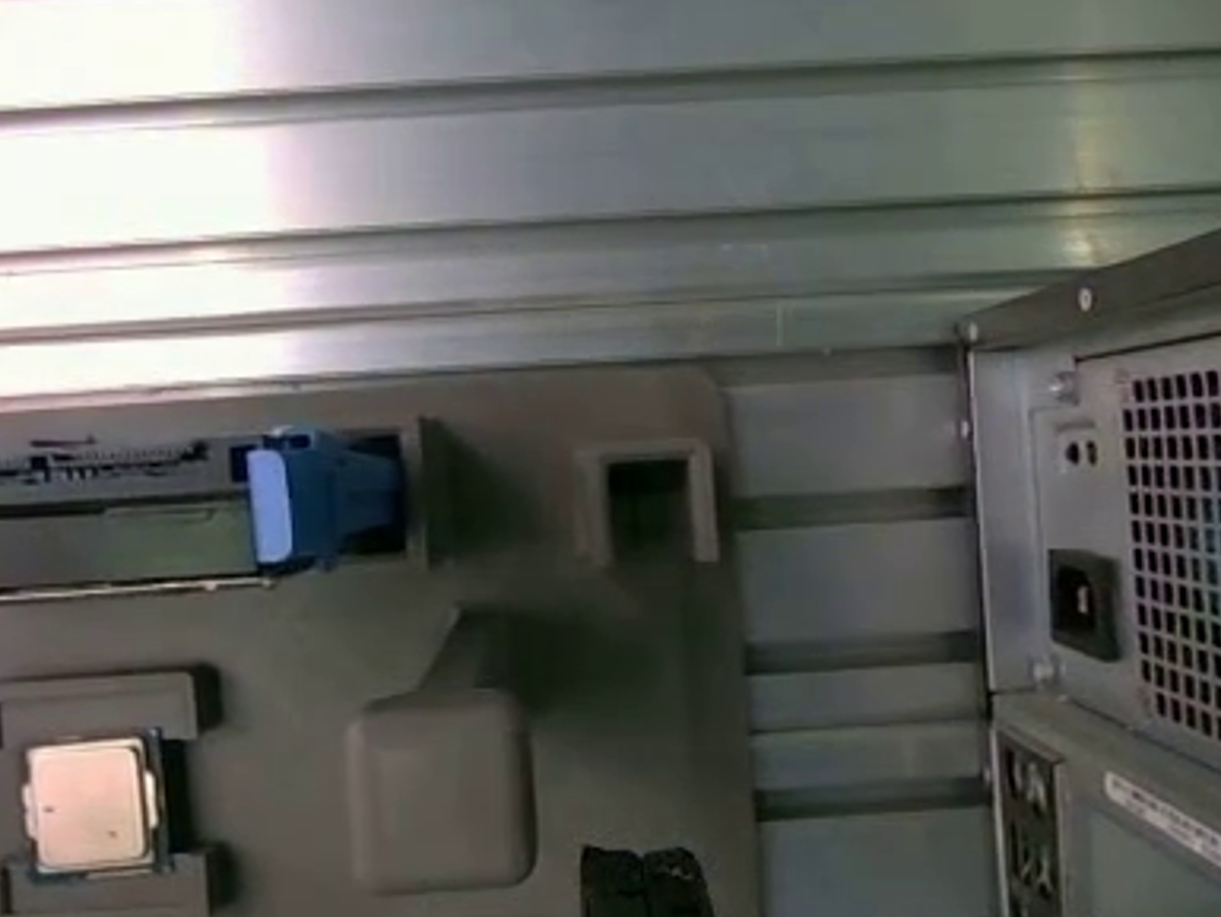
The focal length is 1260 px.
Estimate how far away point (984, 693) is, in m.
0.342
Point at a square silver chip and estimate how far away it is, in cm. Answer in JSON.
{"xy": [93, 791], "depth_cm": 32.0}
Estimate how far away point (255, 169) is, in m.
0.346
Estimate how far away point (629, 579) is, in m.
0.339
